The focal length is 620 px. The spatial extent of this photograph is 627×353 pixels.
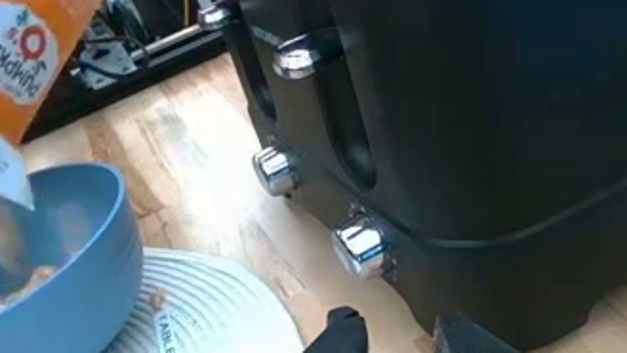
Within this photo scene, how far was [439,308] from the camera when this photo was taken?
0.824 ft

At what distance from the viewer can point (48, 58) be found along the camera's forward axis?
0.324m

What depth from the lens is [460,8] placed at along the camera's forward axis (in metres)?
0.185

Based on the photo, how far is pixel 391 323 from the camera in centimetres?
28.8

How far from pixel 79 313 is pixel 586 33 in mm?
238

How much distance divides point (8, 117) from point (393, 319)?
0.210 meters

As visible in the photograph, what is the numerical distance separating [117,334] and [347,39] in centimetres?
19.2

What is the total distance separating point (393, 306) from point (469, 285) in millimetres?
73

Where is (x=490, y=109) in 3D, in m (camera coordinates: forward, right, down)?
(0.200, 0.057, -0.021)

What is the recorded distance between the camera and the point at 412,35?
0.634 ft

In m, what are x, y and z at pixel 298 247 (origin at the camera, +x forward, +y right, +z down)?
(0.368, -0.009, 0.043)

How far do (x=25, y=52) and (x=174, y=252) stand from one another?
15.0 cm

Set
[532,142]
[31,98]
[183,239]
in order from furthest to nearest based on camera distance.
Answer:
[183,239] > [31,98] > [532,142]

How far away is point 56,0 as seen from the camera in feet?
1.047

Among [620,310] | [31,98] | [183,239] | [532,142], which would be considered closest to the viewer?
[532,142]

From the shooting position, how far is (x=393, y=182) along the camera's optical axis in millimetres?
237

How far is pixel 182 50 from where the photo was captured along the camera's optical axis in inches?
29.76

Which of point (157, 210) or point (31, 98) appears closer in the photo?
point (31, 98)

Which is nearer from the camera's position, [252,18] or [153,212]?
[252,18]

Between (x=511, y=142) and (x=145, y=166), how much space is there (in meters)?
0.399

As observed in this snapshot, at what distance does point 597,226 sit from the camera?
0.766 feet

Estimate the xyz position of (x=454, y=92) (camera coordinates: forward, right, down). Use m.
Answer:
(0.198, 0.045, -0.026)
